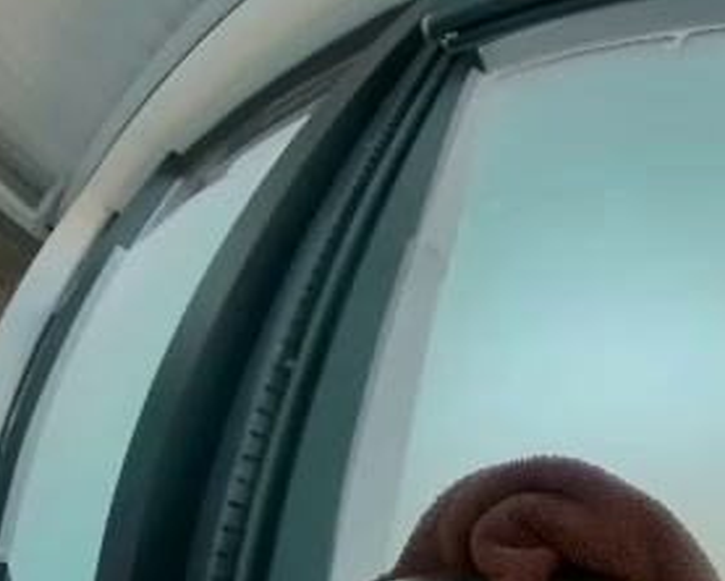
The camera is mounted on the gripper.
The vector from the surface at <438, 310> to the surface at <433, 304> has a length of 8 mm.
The photo places the surface at <438, 310> at a depth of 318 mm.
Relative to the camera, the surface at <244, 137> sits at a depth of 1734 mm.
Seen from the camera, the surface at <600, 197> lies at a depth of 282 mm.
